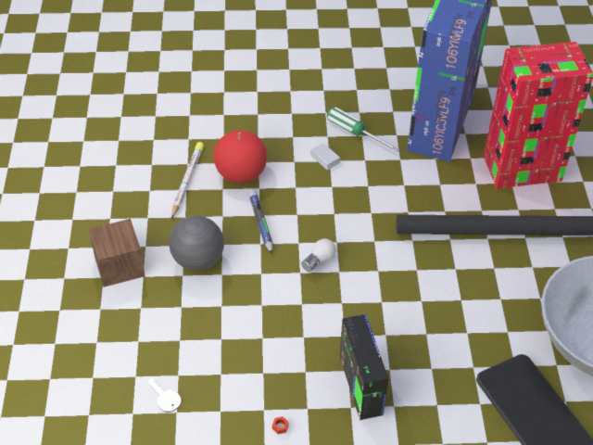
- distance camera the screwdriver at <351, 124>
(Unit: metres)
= 1.40
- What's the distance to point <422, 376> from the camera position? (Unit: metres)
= 1.16
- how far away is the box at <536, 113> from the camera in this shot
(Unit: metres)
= 1.26
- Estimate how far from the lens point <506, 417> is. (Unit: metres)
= 1.11
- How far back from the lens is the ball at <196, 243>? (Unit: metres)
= 1.21
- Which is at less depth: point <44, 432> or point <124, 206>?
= point <44, 432>
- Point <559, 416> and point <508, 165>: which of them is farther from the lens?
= point <508, 165>
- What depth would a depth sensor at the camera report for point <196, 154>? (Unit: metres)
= 1.37
